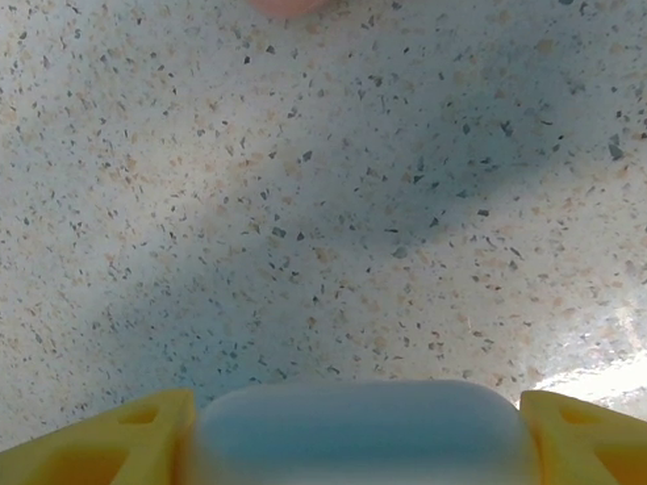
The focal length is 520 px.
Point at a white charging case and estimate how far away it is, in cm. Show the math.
Pixel: (391, 459)
Endpoints: (182, 460), (538, 460)
Apparent span = 538 − 182 = 356 px
Physical span ≈ 5.2 cm
Distance = focal length × physical span / apparent span = 520 × 5.2 / 356 = 7.6 cm
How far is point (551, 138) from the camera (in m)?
0.124
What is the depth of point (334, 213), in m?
0.154
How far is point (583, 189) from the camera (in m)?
0.125
